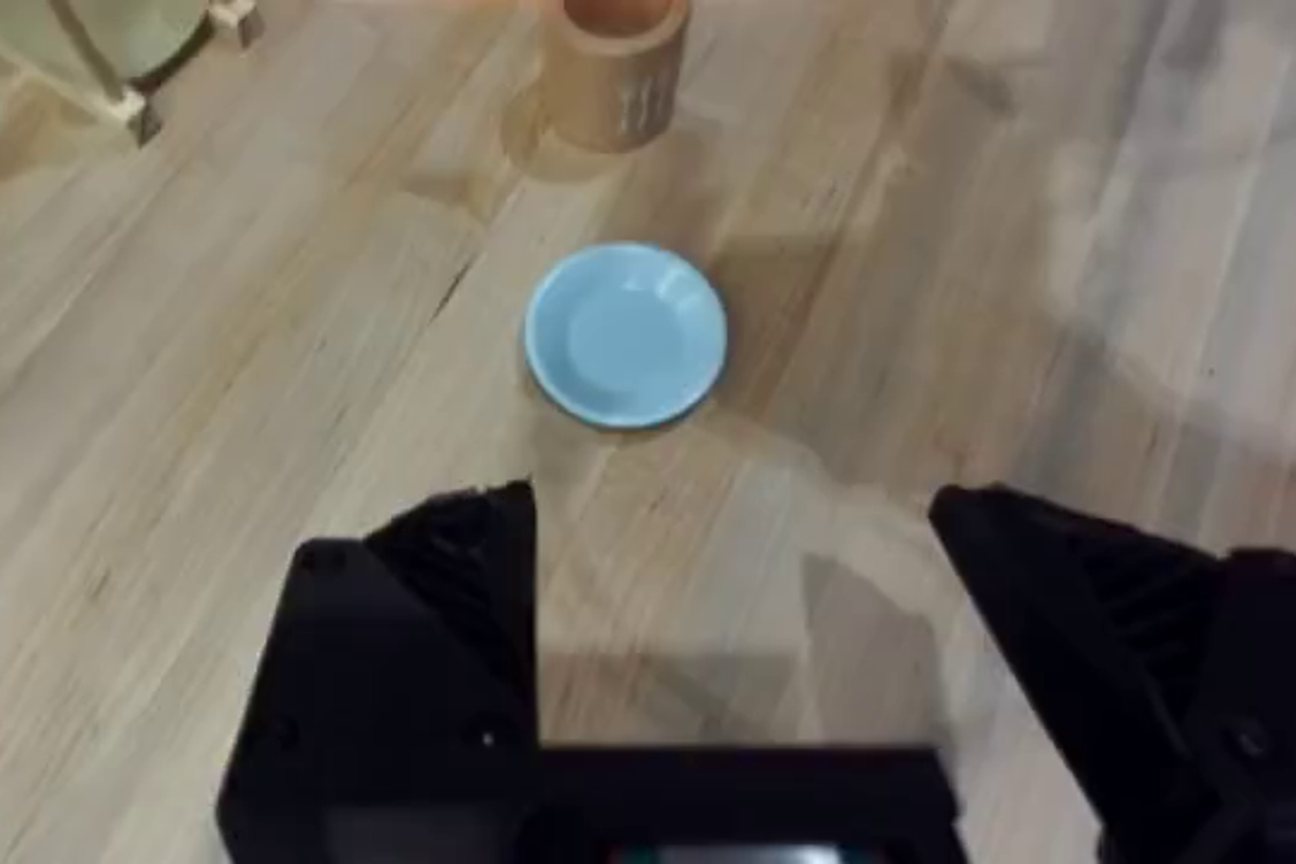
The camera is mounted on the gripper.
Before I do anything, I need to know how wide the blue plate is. 7.9 centimetres
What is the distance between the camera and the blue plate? 34.9 centimetres
